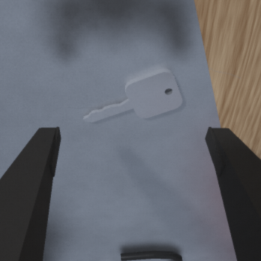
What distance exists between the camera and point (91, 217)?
0.23m

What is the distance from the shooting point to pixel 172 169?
195 mm

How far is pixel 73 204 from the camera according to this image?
21.7 cm

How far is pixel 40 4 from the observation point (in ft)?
0.36

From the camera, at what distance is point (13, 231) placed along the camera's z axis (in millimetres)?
76

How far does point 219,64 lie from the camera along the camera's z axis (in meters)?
0.14

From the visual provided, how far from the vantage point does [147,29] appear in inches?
4.81

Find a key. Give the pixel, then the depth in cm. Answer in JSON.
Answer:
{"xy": [144, 96], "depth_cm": 14.5}

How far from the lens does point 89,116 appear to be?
0.15 meters
